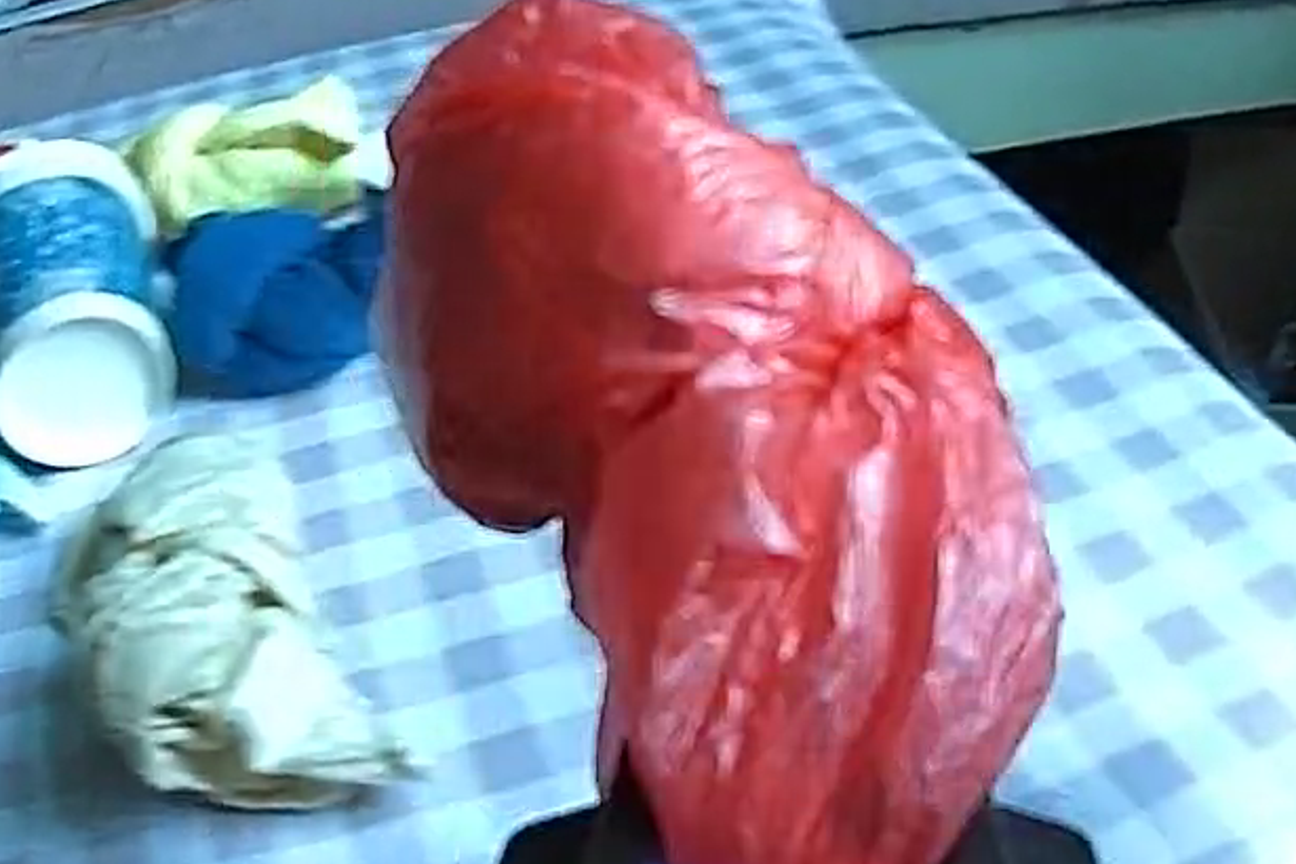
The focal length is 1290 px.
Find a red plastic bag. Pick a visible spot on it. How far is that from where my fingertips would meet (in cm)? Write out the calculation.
Where the fingertips would meet: at (788, 723), depth: about 13.1 cm
Red plastic bag: at (768, 513), depth: about 9.4 cm
Forward = object depth - fingertip depth = 9.4 - 13.1 = -3.7 cm
Right of the fingertips: about -0.1 cm
Down from the fingertips: about -2.6 cm
Distance = sqrt(forward^2 + right^2 + down^2) = sqrt((-3.7)^2 + (-0.1)^2 + (-2.6)^2) = 4.5 cm
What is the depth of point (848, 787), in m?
0.093
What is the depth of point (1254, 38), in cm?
91.3
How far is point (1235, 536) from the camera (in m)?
0.301
